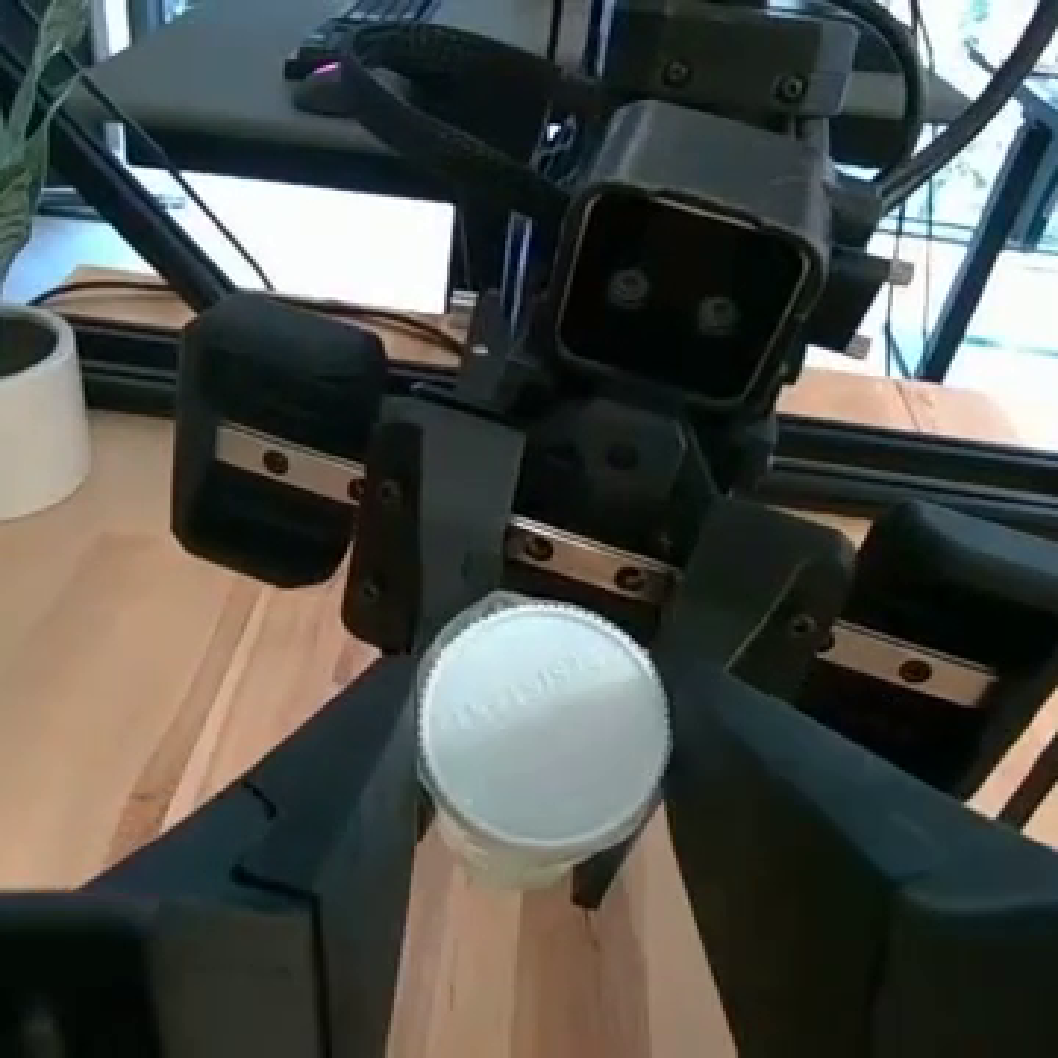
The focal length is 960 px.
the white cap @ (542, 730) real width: 2.7 centimetres
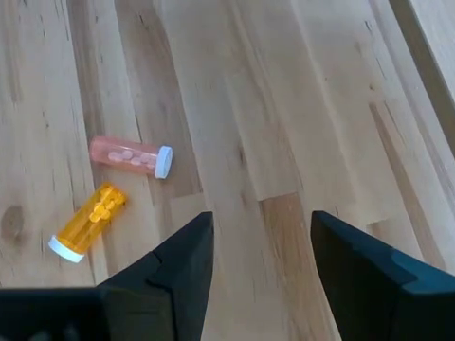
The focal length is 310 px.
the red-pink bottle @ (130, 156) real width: 2.3 centimetres
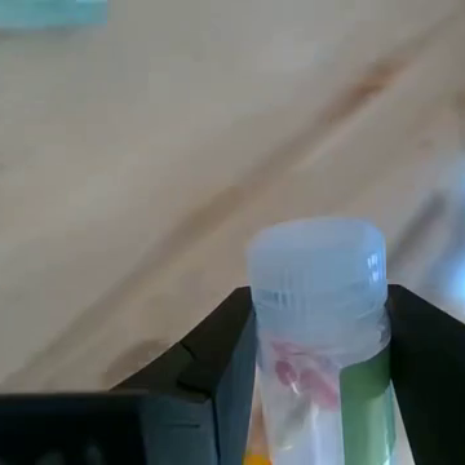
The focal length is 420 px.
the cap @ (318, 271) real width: 2.8 centimetres
